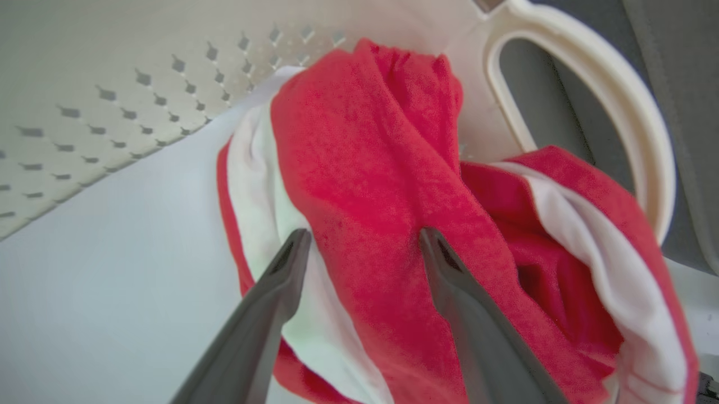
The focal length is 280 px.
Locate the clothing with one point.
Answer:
[364, 168]

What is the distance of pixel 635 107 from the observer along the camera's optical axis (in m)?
0.074

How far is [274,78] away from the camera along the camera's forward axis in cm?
13.9

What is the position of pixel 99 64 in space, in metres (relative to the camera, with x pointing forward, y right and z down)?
(0.084, -0.086, -0.050)

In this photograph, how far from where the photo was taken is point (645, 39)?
17.3 centimetres

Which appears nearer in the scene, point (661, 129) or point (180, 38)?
point (661, 129)

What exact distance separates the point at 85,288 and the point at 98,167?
0.056m

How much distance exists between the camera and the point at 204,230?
13.9cm

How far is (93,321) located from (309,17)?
167 mm

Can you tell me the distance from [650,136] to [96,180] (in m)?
0.212

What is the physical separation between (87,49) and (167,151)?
0.191ft

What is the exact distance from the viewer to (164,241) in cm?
13.2

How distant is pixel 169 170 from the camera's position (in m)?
0.132

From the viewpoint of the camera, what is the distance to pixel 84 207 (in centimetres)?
11.9

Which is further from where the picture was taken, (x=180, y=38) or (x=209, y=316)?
(x=209, y=316)

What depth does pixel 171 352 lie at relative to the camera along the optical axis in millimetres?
137

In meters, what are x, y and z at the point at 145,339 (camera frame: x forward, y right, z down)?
(0.132, -0.107, 0.062)
